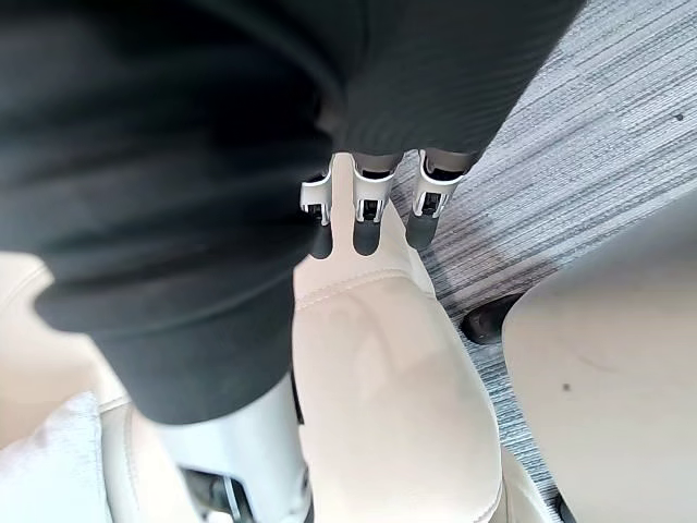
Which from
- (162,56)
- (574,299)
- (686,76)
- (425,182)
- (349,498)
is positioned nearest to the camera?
(162,56)

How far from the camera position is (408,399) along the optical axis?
0.750 ft

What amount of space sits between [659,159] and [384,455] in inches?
22.97

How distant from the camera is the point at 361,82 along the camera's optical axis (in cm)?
6.1

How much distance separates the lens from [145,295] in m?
0.05

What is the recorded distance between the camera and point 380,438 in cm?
21.6

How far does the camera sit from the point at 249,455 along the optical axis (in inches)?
2.56

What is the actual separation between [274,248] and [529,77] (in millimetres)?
64

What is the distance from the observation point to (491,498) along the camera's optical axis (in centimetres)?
22.7

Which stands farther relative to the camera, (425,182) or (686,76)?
(686,76)

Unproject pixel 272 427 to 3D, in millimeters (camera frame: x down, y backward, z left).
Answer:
(31, -67, 14)

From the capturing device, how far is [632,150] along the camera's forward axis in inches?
19.22

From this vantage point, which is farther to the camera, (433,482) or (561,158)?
(561,158)

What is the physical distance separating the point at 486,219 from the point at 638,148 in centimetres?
22.9

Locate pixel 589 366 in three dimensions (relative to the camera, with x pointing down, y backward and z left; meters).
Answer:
(0.044, -0.157, -0.119)

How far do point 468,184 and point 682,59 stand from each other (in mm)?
343

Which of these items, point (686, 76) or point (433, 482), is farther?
point (686, 76)

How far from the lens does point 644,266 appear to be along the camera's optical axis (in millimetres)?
145

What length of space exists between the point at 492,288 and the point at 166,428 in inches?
22.18

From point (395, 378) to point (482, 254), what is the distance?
15.68 inches

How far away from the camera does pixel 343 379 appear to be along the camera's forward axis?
22.7 centimetres

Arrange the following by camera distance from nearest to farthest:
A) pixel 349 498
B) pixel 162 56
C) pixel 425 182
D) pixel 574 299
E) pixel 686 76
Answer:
pixel 162 56
pixel 425 182
pixel 574 299
pixel 349 498
pixel 686 76

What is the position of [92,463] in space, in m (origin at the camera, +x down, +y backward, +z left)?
(0.168, -0.291, 0.221)
